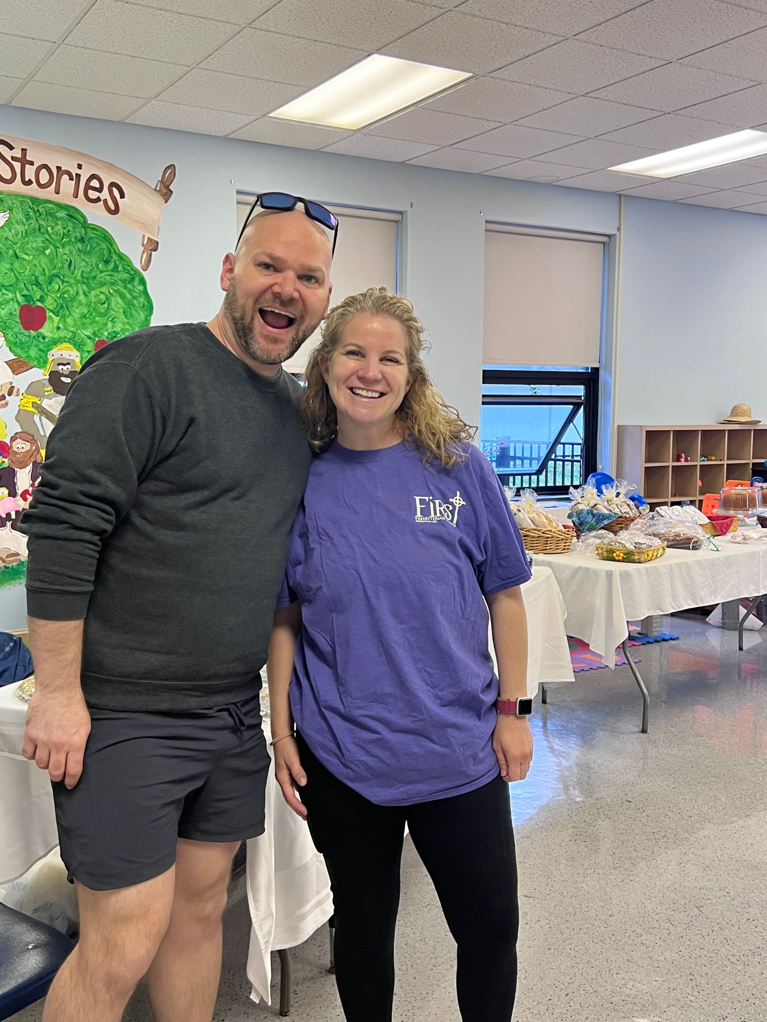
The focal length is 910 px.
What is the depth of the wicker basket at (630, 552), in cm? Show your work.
Edge pixels: (596, 553), (665, 551)
Physical size ≈ 29.5 cm
Size in pixels = √((665 - 596)² + (553 - 551)²) = 69 px
Distance from the camera = focal length × physical size / size in pixels = 910 × 29.5 / 69 = 389.1 cm
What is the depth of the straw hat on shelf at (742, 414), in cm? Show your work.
Edge pixels: (720, 420), (759, 423)
Physical size ≈ 30.7 cm
Size in pixels = √((759 - 720)² + (423 - 420)²) = 39 px
Distance from the camera = focal length × physical size / size in pixels = 910 × 30.7 / 39 = 716.3 cm
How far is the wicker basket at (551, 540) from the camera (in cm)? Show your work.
Edge pixels: (521, 535), (575, 537)
Physical size ≈ 23.8 cm
Size in pixels = √((575 - 521)² + (537 - 535)²) = 54 px
Distance from the camera = focal length × physical size / size in pixels = 910 × 23.8 / 54 = 401.1 cm
